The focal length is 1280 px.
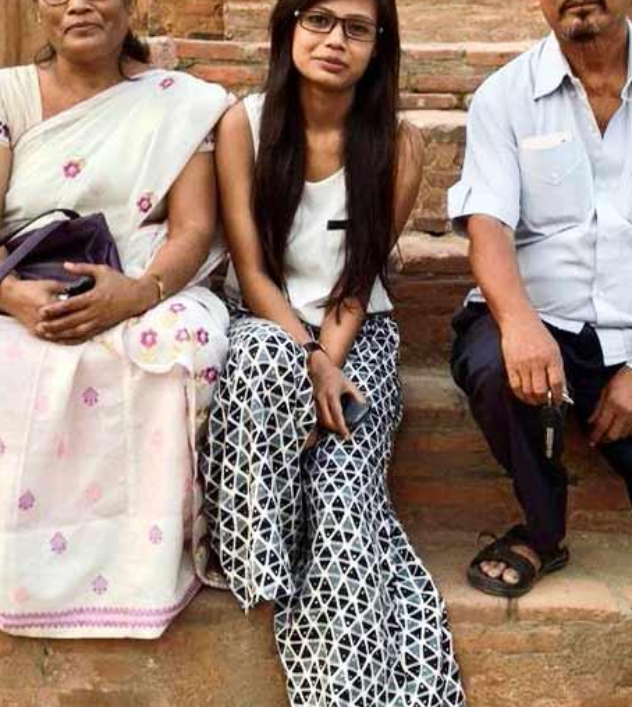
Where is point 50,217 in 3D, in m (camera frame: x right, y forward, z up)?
(-0.59, 2.85, 0.30)

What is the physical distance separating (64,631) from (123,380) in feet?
1.75

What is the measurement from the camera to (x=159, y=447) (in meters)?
2.62

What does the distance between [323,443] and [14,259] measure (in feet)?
2.45

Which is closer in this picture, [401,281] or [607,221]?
[607,221]

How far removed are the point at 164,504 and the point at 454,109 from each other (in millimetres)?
2243

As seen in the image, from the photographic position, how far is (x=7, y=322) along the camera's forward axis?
8.69 feet

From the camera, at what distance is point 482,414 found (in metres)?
2.79

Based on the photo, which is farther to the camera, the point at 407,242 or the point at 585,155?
the point at 407,242

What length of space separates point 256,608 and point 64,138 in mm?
1130

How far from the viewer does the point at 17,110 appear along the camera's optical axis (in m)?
2.88

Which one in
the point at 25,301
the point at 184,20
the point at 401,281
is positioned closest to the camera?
the point at 25,301

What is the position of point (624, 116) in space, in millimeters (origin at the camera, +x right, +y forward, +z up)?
(685, 2842, 528)

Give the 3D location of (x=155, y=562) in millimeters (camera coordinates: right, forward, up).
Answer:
(-328, 2614, -428)

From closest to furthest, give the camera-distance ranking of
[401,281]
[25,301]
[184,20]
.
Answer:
1. [25,301]
2. [401,281]
3. [184,20]

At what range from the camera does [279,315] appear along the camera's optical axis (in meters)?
2.84

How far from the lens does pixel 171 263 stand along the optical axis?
2797 millimetres

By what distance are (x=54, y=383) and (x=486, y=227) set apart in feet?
3.23

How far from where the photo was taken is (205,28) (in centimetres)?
720

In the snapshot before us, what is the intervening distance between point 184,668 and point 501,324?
990 millimetres

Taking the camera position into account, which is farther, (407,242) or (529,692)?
(407,242)

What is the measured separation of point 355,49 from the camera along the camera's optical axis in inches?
110

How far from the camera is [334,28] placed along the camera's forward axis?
2788 mm
